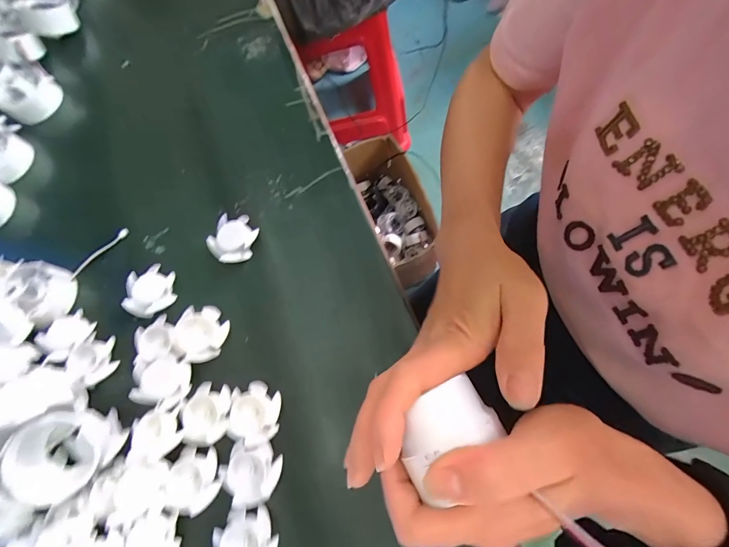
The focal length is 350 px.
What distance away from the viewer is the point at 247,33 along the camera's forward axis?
0.39 meters

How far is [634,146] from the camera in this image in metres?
0.20

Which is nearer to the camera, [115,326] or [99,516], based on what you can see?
[99,516]

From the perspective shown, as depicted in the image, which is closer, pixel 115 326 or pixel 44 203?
pixel 115 326

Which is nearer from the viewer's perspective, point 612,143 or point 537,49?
point 612,143

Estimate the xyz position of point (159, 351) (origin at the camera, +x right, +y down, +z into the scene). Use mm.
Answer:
(-167, 63, 286)

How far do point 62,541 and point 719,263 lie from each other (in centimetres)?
43.8

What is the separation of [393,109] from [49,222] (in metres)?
0.92

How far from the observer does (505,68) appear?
0.29 m

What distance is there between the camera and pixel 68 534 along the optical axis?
242 millimetres

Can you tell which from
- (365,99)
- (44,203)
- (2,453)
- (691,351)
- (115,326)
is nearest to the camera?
(691,351)

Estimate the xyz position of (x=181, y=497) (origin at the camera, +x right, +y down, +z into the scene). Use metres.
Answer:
(-0.129, 0.157, 0.248)

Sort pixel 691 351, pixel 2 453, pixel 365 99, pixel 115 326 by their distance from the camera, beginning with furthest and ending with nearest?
pixel 365 99 > pixel 115 326 > pixel 2 453 > pixel 691 351

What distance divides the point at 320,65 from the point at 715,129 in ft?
4.24

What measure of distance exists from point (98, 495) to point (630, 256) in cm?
40.2

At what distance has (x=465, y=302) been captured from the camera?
20.3cm

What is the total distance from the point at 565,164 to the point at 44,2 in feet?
1.94

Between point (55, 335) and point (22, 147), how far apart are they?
0.23 m

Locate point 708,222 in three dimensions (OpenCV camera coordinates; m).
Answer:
(0.182, -0.027, 0.188)

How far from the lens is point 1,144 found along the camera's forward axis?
36.6 centimetres

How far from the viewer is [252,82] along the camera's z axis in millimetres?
420

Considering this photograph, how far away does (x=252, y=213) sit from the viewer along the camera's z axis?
31.6 centimetres

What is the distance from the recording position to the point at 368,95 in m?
1.35
